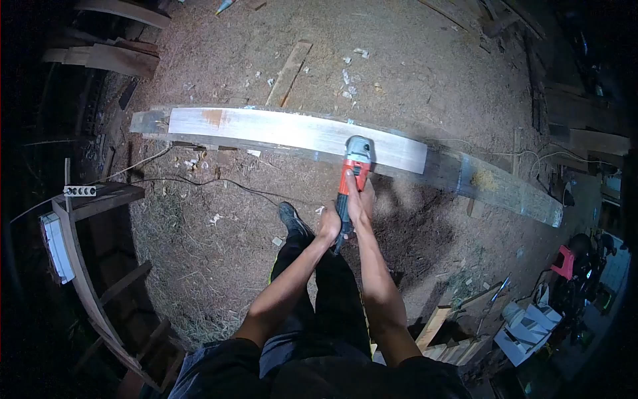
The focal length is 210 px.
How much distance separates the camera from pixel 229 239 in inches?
47.09

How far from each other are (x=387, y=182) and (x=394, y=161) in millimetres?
591

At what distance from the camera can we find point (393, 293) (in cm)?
37.5

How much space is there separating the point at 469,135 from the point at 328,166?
2.993ft

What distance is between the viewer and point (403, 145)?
0.546 meters

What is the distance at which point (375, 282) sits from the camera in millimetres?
401

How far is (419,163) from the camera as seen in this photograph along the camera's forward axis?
0.554 m

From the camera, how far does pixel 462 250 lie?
3.972ft

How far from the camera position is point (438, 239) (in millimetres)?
1186

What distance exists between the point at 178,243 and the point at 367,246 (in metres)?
1.374

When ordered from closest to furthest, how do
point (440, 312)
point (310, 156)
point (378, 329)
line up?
point (378, 329)
point (310, 156)
point (440, 312)

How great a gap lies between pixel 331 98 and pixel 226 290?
4.653 ft

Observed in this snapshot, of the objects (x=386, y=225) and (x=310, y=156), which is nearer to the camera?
(x=310, y=156)

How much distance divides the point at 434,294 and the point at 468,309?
0.586 m

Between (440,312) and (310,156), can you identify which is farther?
(440,312)

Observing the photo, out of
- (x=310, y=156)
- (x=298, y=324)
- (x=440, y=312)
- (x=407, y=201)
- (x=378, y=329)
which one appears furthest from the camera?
(x=407, y=201)

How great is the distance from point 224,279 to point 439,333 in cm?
196.4

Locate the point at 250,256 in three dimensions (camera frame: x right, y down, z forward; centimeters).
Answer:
(-47.0, 35.6, 121.5)

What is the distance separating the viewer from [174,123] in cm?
55.8

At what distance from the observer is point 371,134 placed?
1.789ft

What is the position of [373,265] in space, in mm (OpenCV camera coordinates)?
(106, 139, 420)

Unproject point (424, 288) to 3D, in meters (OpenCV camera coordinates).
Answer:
(0.734, 0.644, 1.279)

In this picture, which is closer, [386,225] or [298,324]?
[298,324]
